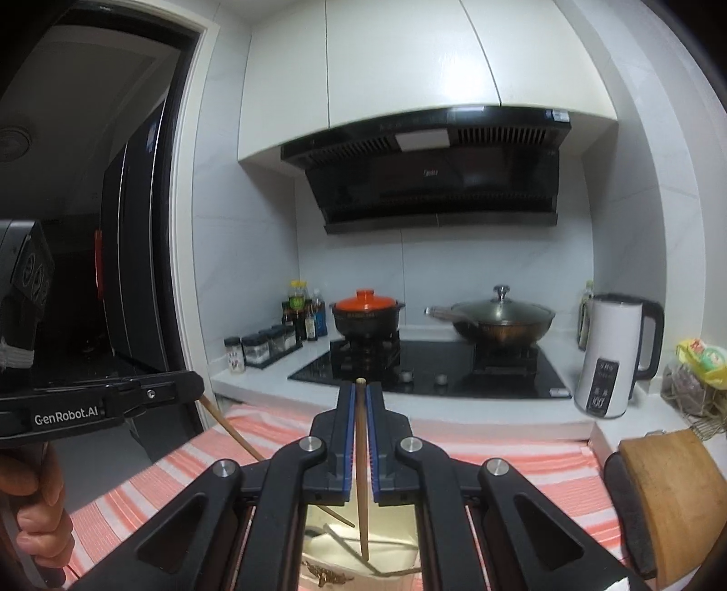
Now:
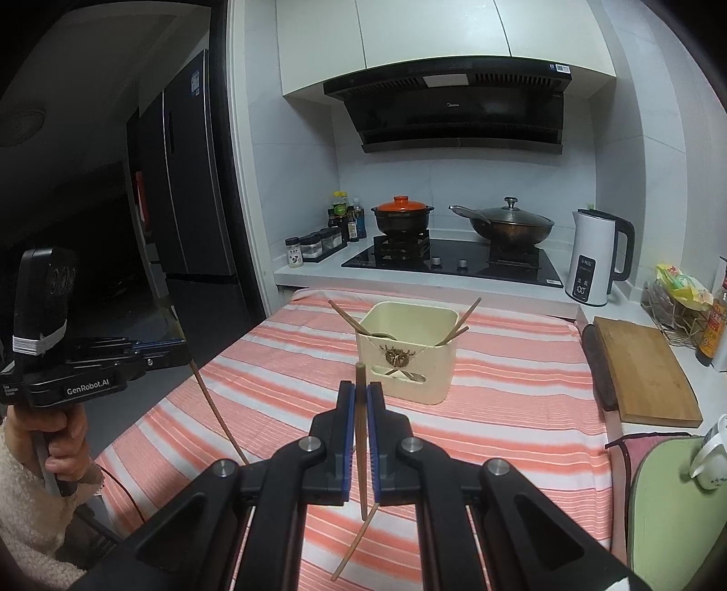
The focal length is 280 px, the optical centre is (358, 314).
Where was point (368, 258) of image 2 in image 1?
[322, 369]
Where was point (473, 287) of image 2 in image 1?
[455, 415]
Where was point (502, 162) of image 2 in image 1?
[488, 242]
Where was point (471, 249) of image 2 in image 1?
[453, 351]
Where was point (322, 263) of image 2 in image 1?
[268, 370]
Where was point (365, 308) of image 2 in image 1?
hidden
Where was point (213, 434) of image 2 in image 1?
hidden
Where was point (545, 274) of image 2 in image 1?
[545, 380]
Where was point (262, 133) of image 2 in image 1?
[206, 205]
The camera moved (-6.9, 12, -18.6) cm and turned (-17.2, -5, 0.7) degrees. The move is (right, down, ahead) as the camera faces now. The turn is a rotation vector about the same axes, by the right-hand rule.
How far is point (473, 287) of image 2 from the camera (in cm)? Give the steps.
In image 1: (455, 415)
Lens distortion: too large to triangulate
Estimated depth ≈ 72.6 cm
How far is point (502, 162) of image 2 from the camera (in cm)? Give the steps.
In image 1: (488, 242)
Lens distortion: too large to triangulate
Estimated depth ≈ 95.3 cm
